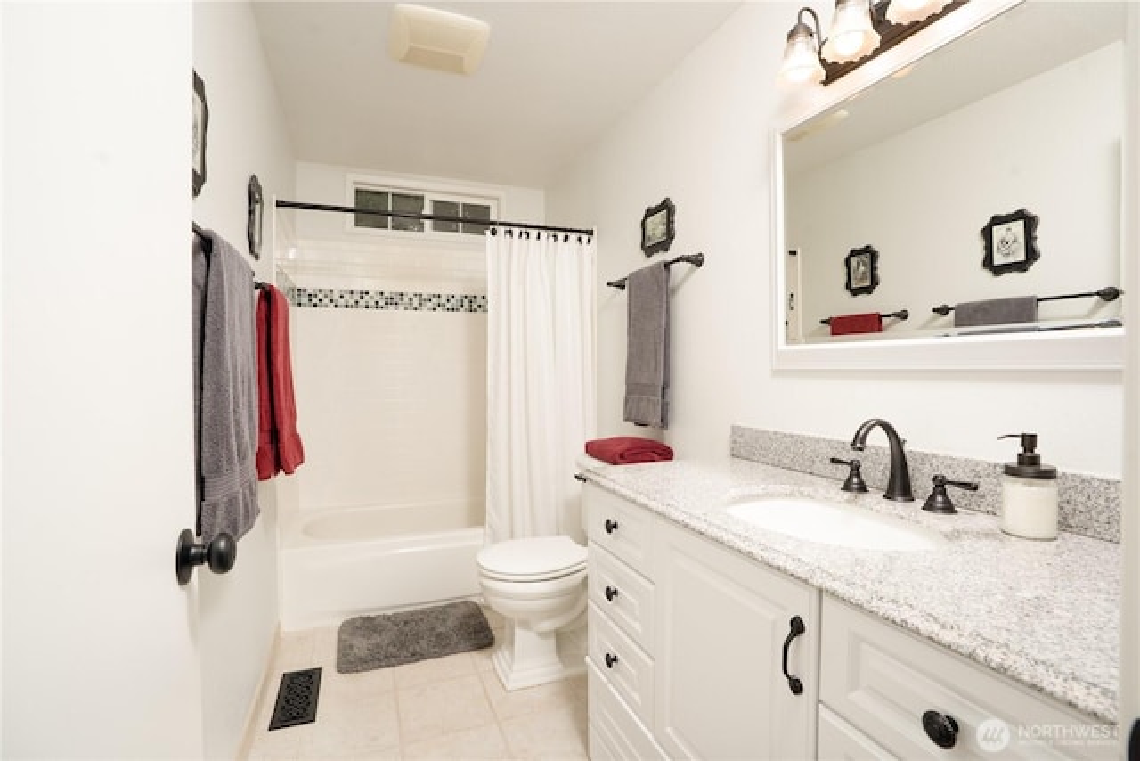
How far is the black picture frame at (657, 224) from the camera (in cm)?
219.1
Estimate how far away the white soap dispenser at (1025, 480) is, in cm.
89.2
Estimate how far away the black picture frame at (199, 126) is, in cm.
119.6
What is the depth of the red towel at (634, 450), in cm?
202.0
